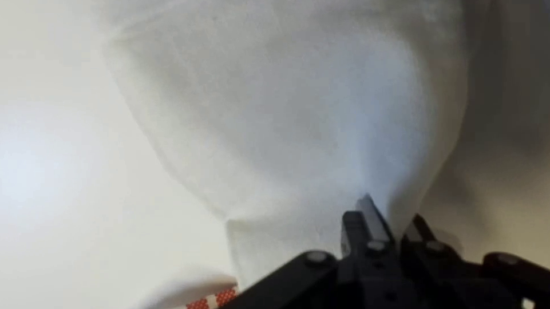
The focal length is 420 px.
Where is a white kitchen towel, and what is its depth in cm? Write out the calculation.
Position in the image: (292, 75)
Opposite edges: (159, 153), (470, 47)
Size in the image = sqrt((470 - 159)^2 + (153 - 47)^2) = 329 px
Physical size: about 14.1 cm
Depth = focal length * physical size / size in the image = 420 * 14.1 / 329 = 18.0 cm
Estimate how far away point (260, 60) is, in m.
0.176
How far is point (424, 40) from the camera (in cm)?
15.8
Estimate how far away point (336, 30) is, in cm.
16.7
